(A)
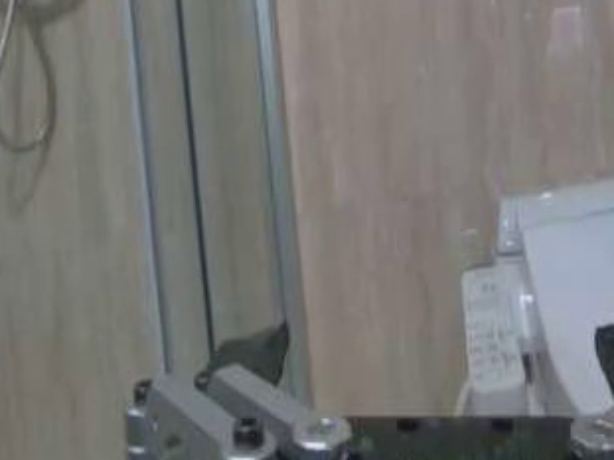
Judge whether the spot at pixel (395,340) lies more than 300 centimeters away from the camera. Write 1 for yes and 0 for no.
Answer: 0
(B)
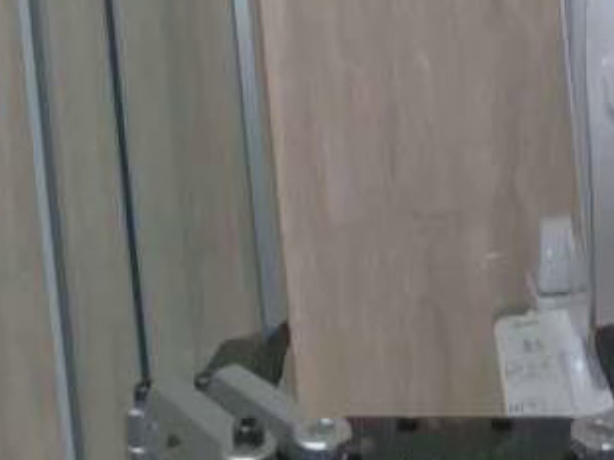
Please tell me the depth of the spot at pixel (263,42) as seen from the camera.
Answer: 99.6 centimeters
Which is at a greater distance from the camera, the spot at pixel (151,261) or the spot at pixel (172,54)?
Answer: The spot at pixel (172,54)
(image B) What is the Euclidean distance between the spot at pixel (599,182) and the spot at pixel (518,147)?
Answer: 37.3 centimeters
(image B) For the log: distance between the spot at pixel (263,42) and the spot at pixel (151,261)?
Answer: 43.2 centimeters
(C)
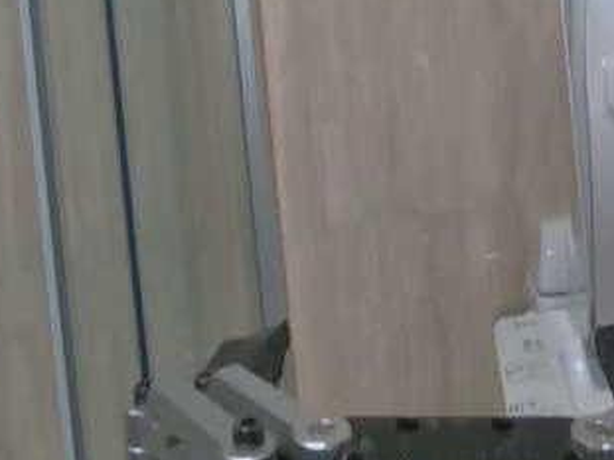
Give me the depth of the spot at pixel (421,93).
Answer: 95.1 centimeters
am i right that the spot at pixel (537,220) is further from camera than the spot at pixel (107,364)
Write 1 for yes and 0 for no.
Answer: 1
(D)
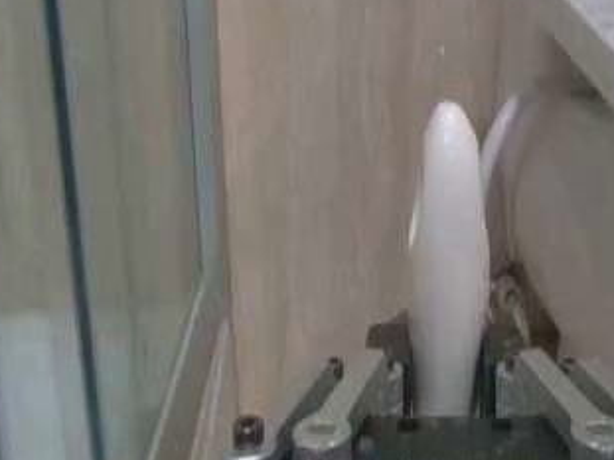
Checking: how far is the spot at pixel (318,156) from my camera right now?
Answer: 78.7 centimeters
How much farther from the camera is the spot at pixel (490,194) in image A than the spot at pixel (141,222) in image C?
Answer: 54.6 centimeters
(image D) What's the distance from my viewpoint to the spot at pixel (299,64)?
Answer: 76.8 centimeters
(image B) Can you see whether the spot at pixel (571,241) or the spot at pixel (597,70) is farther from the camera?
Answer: The spot at pixel (571,241)
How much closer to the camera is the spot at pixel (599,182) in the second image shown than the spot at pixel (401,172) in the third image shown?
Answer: 40.2 centimeters
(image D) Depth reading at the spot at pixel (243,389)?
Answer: 83.9 centimeters
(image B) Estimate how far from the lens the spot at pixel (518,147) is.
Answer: 92.6 centimeters
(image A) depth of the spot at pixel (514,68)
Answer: 115.2 centimeters
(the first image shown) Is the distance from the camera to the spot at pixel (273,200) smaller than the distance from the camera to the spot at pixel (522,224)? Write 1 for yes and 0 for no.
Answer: 0
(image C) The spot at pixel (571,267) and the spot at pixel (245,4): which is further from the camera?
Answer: The spot at pixel (245,4)
